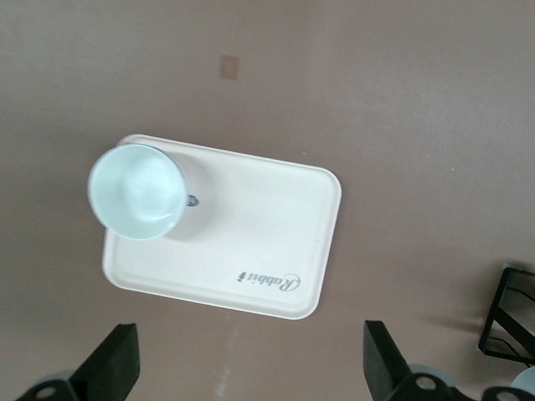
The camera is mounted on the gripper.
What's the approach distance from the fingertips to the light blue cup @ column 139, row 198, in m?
Something like 0.343 m.
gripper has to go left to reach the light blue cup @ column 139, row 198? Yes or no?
Yes.
